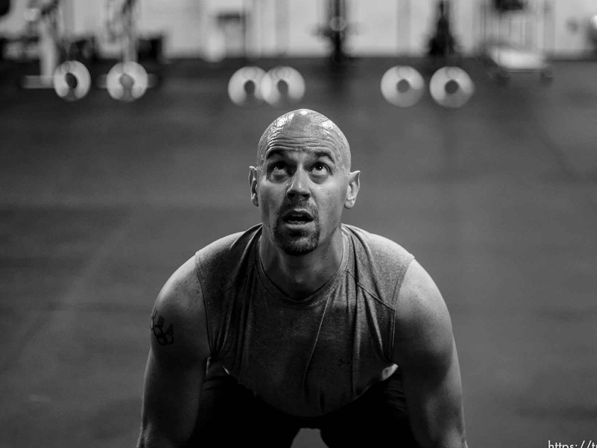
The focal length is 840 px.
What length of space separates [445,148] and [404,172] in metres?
0.67

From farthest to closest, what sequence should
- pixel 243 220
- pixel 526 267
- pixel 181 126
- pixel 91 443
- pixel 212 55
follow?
1. pixel 212 55
2. pixel 181 126
3. pixel 243 220
4. pixel 526 267
5. pixel 91 443

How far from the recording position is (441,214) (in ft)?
15.5

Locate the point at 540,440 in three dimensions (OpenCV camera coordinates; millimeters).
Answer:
(720, 643, 2485)

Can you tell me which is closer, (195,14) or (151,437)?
(151,437)

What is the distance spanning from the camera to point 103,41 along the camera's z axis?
10.4 meters

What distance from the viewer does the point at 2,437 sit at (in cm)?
254

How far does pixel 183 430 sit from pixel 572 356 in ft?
5.82

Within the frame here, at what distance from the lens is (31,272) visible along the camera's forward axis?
3.95m

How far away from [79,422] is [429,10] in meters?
9.90

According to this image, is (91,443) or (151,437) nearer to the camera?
(151,437)

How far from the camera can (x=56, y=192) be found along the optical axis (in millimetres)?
5308

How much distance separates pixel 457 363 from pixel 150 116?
5.79 metres

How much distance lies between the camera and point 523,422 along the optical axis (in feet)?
8.45

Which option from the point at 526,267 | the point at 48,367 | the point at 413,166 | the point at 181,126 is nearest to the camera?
the point at 48,367

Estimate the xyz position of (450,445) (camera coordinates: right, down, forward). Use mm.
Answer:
(313, 455, 1721)

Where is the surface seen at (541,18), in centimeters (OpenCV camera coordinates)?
(326, -276, 1118)

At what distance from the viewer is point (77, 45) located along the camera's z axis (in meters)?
9.61

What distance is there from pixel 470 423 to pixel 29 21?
7.61m

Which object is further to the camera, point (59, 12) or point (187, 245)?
point (59, 12)

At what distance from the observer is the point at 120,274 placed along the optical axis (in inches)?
154

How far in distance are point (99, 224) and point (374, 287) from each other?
3.28m

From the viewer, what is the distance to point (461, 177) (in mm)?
5389
